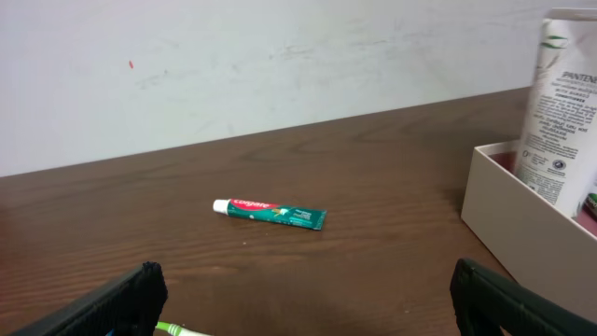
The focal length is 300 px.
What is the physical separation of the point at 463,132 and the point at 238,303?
454 millimetres

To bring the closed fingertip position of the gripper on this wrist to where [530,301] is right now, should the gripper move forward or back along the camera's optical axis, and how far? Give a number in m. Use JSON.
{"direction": "back", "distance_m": 0.029}

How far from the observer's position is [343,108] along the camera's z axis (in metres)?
0.622

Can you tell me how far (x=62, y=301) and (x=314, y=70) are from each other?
0.502 metres

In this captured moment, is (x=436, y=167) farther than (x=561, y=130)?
Yes

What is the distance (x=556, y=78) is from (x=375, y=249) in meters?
0.213

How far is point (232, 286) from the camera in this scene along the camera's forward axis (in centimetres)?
30.7

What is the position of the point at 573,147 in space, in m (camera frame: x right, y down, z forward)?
(0.191, -0.015, 0.210)

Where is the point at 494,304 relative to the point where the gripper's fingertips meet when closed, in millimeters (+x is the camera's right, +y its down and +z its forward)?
(49, 0, -21)

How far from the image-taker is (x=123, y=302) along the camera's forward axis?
2.90 inches

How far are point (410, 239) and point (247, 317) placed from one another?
0.613 feet

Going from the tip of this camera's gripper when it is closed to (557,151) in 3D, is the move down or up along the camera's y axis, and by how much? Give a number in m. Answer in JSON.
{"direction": "up", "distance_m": 0.046}

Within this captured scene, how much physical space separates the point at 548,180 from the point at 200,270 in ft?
1.085

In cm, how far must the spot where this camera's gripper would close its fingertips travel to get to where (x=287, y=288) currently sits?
21.8

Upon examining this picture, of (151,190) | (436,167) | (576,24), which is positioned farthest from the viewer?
(151,190)

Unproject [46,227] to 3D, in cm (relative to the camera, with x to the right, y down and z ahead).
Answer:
(-37.0, 8.5, 43.4)

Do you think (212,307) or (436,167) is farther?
(436,167)

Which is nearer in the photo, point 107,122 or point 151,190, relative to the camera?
point 151,190

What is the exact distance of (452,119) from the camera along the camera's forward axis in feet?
1.864

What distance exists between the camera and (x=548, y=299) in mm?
231

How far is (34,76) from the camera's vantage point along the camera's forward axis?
0.519m

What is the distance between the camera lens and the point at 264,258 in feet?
1.095

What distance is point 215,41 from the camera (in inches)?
20.81

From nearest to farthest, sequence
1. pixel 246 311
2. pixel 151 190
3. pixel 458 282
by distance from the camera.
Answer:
pixel 458 282 → pixel 246 311 → pixel 151 190

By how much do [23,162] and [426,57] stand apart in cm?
82.1

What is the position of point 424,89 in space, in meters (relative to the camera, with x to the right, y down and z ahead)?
(0.256, -0.165, 0.624)

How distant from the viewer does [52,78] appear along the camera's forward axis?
524 mm
